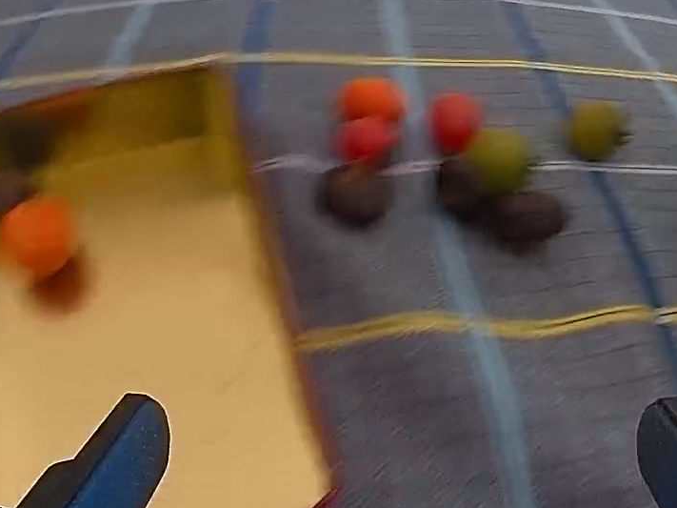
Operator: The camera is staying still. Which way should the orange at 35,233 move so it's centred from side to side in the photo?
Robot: right
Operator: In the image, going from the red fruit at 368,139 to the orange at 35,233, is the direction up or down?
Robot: down
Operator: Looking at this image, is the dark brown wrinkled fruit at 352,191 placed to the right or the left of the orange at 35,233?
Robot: right
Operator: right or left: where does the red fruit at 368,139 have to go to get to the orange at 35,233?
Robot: left
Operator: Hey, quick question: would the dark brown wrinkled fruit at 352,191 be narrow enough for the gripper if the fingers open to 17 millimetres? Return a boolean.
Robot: false
